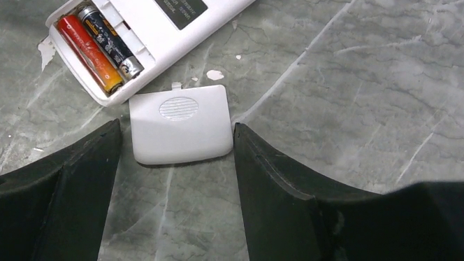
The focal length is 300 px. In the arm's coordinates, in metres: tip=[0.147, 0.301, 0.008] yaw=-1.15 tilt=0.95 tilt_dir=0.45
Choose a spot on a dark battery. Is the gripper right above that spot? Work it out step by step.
Dark battery: pixel (96, 24)
Where the gripper would land: (176, 129)
Error right in the image: about -0.038 m
Error up in the image: about 0.051 m
Image right, in the arm's axes = (cos(yaw), sin(yaw)) = (cos(-1.15), sin(-1.15)) = (0.408, -0.913)
Image up, in the arm's axes = (-sin(yaw), cos(yaw)) = (0.913, 0.408)
Move = error right * image right + error up * image up = -0.038 * (0.408, -0.913) + 0.051 * (0.913, 0.408) = (0.031, 0.056) m
New position = tip + move = (0.147, 0.301) + (0.031, 0.056) = (0.178, 0.357) m
Length of the move = sqrt(0.031^2 + 0.056^2) = 0.064 m
Lined up (within 0.02 m)? 0.064 >= 0.02, so no
